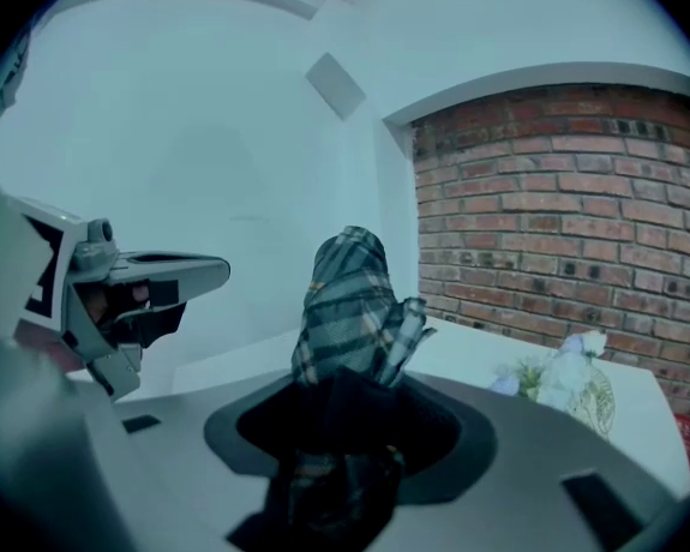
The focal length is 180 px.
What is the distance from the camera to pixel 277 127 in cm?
45.6

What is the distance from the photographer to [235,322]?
0.447 m

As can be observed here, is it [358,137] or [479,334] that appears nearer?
[479,334]

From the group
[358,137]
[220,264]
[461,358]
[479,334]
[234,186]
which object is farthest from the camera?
[358,137]

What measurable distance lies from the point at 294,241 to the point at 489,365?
22.43 inches

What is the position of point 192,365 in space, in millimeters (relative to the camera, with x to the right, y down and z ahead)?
(-338, 197, 304)

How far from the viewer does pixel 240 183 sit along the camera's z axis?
0.422 m

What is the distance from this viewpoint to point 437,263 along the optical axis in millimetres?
634

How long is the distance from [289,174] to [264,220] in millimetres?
168

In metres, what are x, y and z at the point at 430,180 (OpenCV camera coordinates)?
(0.315, -0.355, 0.592)

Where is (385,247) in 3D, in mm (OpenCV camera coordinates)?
(136, -95, 593)

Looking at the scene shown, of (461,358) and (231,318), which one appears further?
(231,318)

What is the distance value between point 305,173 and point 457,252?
57.8cm

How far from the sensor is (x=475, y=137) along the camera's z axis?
1.401 ft

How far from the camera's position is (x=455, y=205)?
0.543 meters

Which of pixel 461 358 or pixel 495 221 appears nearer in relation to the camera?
pixel 461 358

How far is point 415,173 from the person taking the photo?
628 mm

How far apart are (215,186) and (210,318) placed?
344 mm

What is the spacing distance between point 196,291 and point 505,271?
0.700 metres

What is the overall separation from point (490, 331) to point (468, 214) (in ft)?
1.325

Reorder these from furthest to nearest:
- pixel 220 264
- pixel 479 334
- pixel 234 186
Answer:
pixel 234 186, pixel 479 334, pixel 220 264

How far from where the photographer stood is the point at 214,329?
41.1 centimetres

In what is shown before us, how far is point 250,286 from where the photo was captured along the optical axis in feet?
1.532
